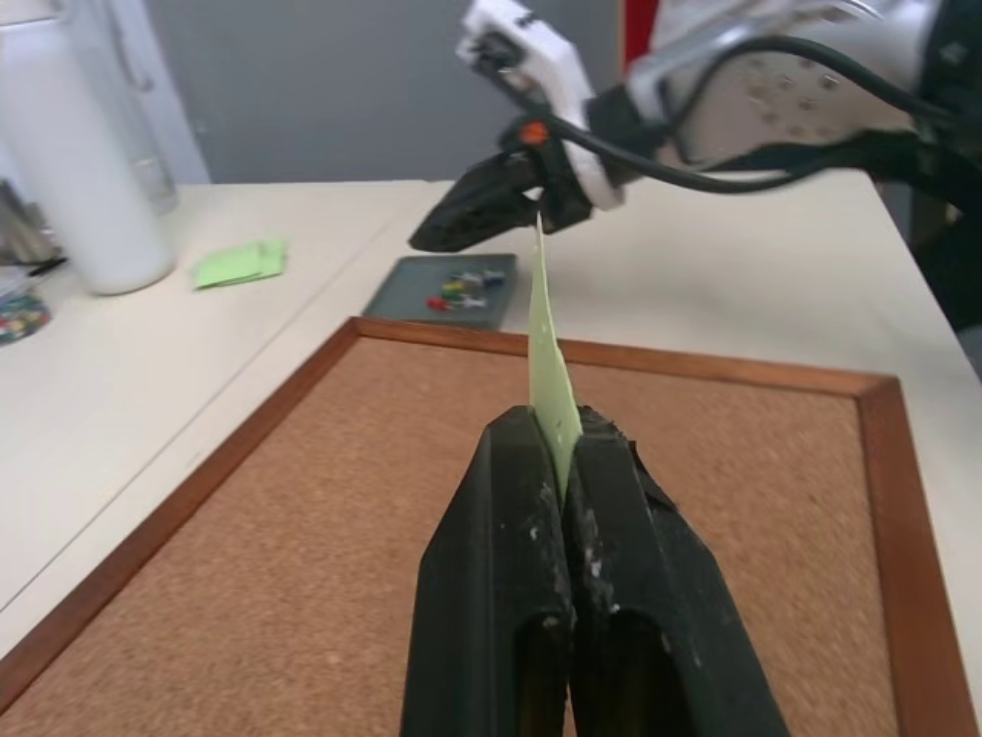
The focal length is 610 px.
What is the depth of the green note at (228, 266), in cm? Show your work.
Actual size: about 7.4 cm
Edge pixels: (195, 274), (284, 255)
Size in the image = sqrt((284 - 195)^2 + (274 - 255)^2) = 91 px
Distance = focal length * actual size / size in the image = 610 * 7.4 / 91 = 49.6 cm
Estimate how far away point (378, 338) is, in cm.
36.1
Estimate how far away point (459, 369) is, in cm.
32.3
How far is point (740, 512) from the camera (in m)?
0.226
